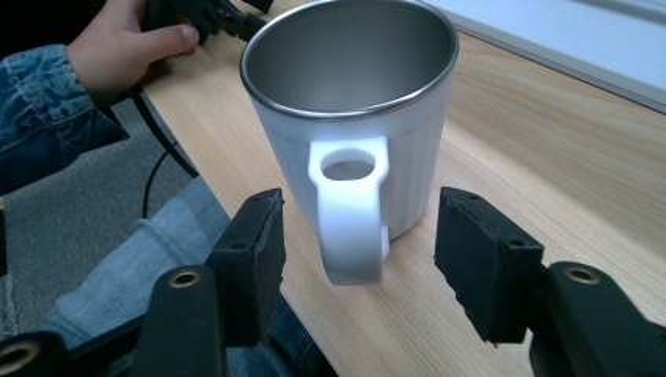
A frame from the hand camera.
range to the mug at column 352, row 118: 112 millimetres
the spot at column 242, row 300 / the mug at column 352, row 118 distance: 67 millimetres
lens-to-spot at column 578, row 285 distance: 64 millimetres
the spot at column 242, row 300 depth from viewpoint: 72 millimetres
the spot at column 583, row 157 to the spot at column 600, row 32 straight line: 119 millimetres
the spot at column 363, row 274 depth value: 113 millimetres
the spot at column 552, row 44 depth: 255 millimetres
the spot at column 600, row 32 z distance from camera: 256 millimetres
